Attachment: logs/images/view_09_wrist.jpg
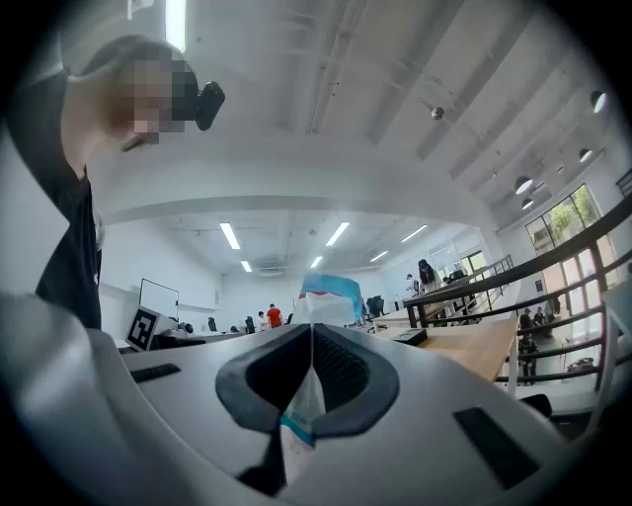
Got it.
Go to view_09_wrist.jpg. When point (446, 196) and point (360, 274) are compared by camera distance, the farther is point (360, 274).
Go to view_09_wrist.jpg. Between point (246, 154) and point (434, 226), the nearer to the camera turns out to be point (246, 154).
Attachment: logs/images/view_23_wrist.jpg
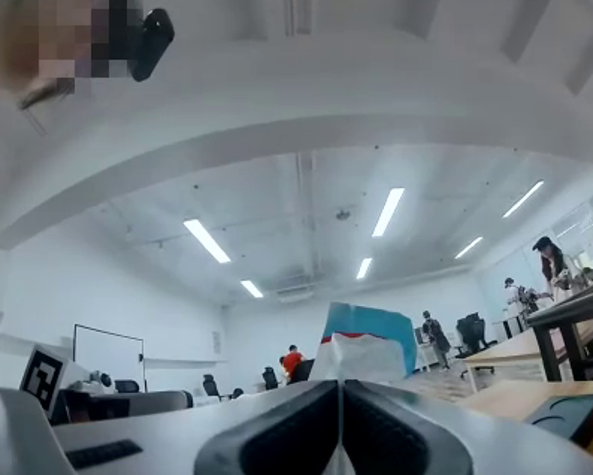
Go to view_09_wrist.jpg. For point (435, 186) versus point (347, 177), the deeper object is point (435, 186).
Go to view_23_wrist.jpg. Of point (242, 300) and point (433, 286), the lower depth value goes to point (433, 286).
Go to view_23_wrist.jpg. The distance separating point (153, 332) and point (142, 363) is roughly 1.30 m.
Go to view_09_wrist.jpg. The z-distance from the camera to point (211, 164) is 1.39 m.
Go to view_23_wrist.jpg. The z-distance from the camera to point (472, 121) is 1.12 m.
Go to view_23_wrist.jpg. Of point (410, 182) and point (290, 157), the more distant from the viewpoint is point (410, 182).
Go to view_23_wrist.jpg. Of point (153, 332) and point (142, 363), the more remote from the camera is point (153, 332).
